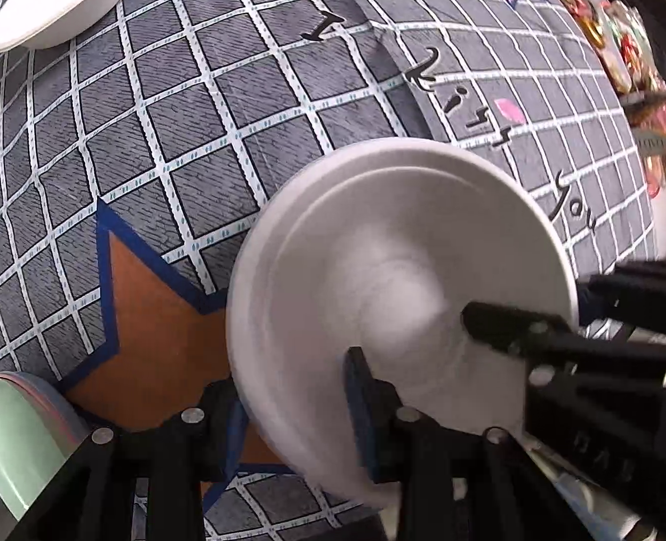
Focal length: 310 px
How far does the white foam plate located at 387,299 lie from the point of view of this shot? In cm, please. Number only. 17.3
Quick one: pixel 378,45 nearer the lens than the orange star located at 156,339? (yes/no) No
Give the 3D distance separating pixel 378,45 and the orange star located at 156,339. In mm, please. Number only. 258
